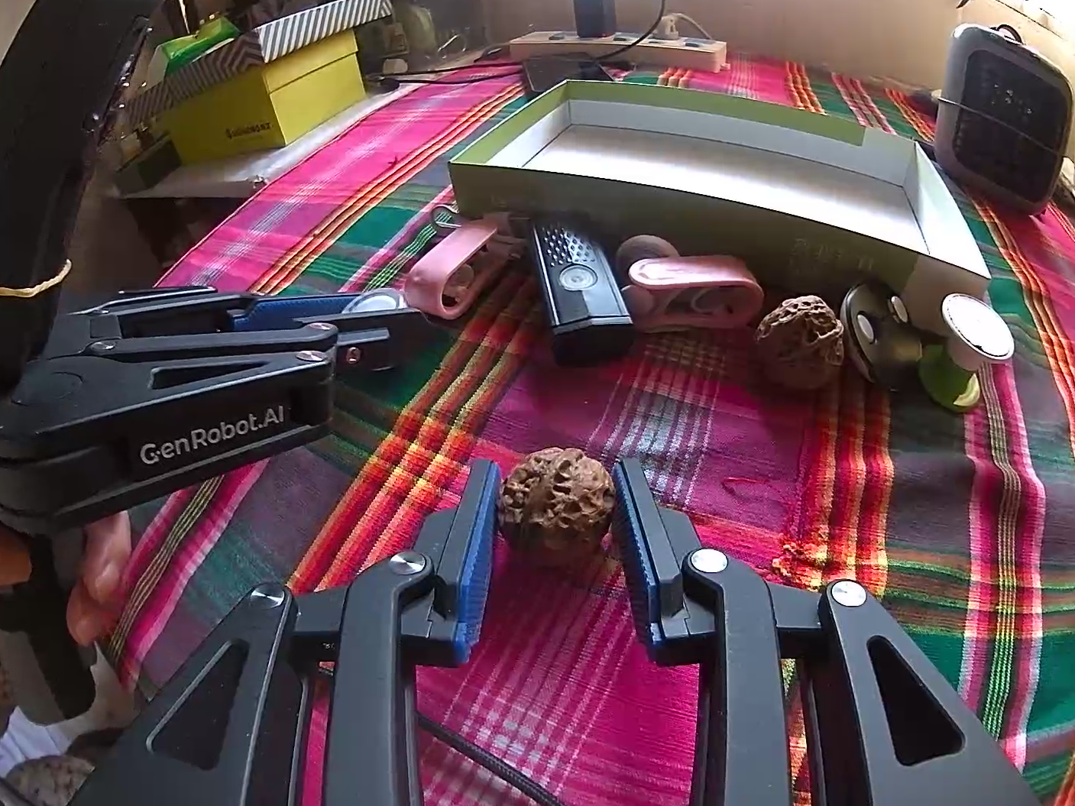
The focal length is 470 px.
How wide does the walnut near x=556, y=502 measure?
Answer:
2.7 cm
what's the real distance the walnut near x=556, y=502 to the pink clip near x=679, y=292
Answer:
8.8 cm
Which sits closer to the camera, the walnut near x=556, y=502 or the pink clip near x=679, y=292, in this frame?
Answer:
the walnut
